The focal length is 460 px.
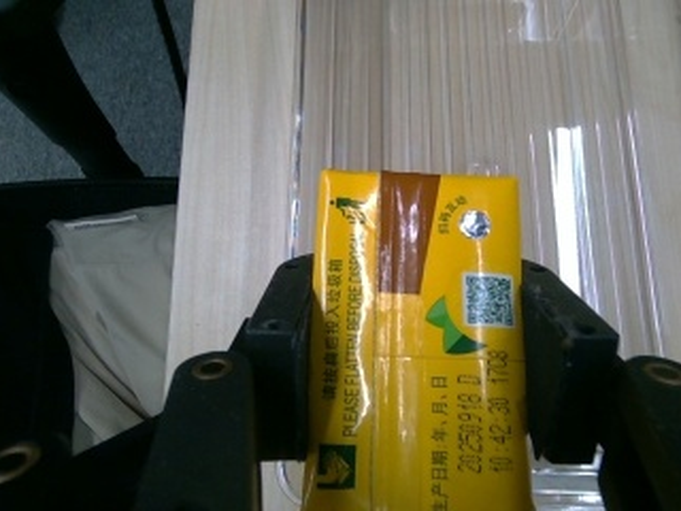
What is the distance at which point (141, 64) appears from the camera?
3.239ft

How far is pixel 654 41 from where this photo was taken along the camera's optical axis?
9.21 inches

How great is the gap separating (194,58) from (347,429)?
23.8 centimetres

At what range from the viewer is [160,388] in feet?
0.99

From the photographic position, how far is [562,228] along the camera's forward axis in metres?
0.22

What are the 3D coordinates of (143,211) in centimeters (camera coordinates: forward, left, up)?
(35.6, 14.8, 3.3)

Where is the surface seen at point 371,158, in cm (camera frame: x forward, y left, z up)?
(23.3, -1.6, 4.9)

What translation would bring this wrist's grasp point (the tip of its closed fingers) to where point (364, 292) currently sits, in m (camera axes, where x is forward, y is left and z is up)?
(-0.040, 0.011, 0.001)

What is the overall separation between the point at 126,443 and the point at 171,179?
0.41 metres

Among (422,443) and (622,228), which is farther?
(622,228)

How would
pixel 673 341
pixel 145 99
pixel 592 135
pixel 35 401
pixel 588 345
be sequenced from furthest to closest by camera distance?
pixel 145 99, pixel 35 401, pixel 592 135, pixel 673 341, pixel 588 345

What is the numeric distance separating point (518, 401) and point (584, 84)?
222mm

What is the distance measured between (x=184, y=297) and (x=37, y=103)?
26.2 cm

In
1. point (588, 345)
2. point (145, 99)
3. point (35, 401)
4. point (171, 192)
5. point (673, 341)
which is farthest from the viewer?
point (145, 99)

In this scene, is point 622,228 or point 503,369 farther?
point 622,228

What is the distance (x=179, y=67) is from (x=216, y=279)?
0.33 m

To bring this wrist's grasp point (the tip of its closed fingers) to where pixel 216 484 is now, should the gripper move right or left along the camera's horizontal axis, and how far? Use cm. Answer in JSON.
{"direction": "left", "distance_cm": 2.7}

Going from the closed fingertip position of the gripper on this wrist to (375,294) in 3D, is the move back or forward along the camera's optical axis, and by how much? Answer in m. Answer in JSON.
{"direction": "back", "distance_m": 0.040}

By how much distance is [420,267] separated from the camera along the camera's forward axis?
0.07 metres

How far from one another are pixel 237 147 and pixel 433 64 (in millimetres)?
111

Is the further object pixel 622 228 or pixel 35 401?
pixel 35 401

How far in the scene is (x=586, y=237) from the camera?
8.43 inches

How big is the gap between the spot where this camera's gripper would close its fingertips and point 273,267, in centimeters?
12.0

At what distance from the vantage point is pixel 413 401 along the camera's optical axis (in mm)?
68

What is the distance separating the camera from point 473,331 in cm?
6.9

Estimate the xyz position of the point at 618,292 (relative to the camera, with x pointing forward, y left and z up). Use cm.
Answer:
(20.7, -12.9, -1.7)

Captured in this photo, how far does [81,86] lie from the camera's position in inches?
14.77
